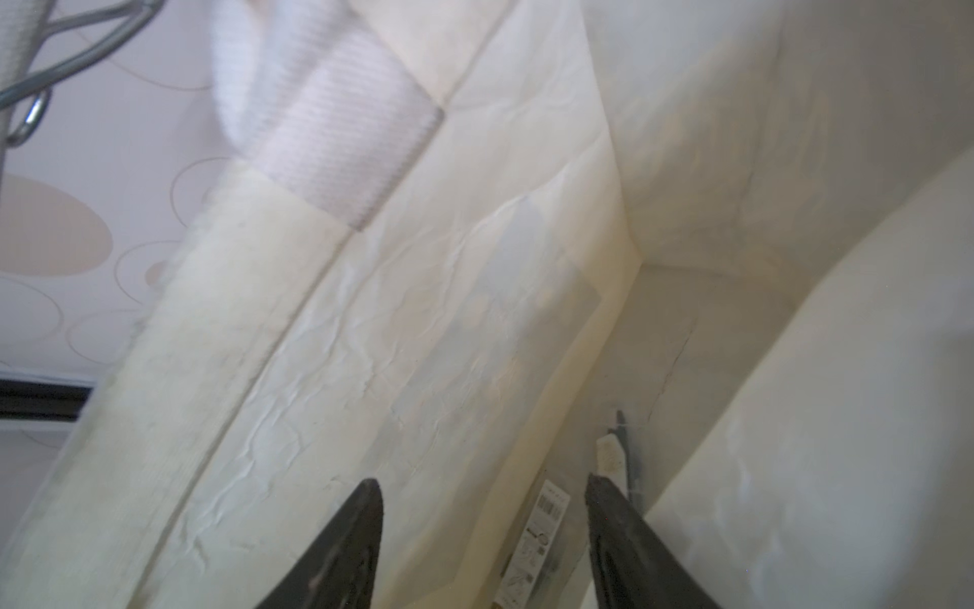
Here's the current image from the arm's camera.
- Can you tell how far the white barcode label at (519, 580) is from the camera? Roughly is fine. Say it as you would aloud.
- two hundred seventy-seven millimetres
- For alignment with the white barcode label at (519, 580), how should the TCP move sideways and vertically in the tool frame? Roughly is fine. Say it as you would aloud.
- right twenty-nine millimetres / down two hundred twenty-five millimetres
